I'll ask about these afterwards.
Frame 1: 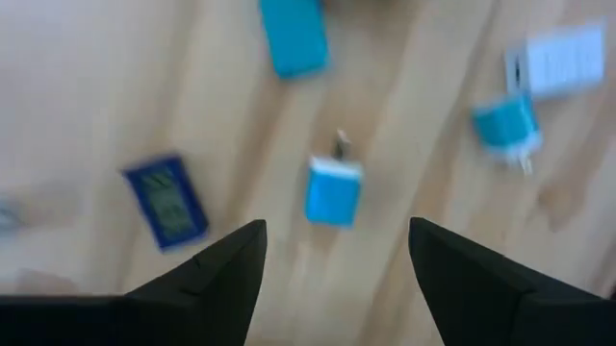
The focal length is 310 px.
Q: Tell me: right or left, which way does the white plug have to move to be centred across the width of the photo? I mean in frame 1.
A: Left.
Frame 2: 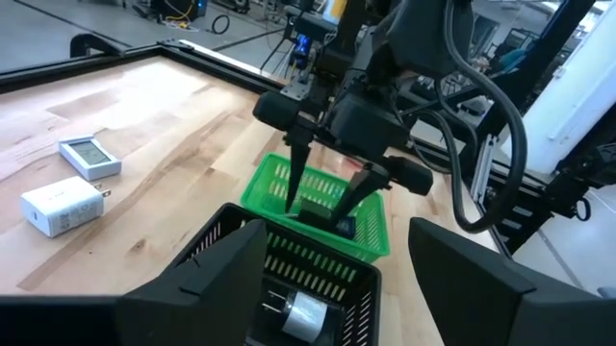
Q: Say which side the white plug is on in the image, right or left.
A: Left.
